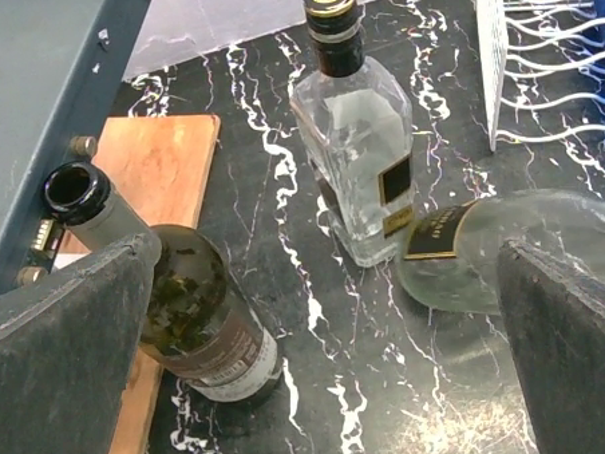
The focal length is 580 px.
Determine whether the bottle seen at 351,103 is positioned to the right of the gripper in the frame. yes
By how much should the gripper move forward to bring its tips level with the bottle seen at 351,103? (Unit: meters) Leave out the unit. 0.183
